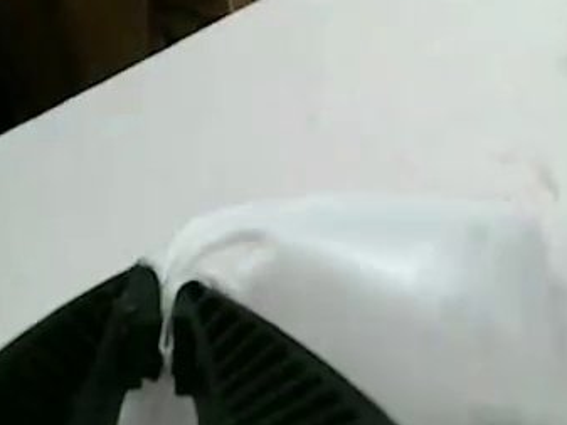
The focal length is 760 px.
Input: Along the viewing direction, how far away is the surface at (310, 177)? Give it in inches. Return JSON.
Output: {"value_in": 18.0}
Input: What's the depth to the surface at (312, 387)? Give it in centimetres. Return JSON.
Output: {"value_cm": 10.2}
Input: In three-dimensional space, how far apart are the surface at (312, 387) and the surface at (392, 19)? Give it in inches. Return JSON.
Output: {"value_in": 17.3}
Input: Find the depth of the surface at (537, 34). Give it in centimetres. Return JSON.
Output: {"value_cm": 47.4}
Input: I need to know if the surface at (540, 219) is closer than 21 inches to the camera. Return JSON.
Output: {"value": true}
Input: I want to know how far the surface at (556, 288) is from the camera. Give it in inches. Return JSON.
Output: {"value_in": 15.3}
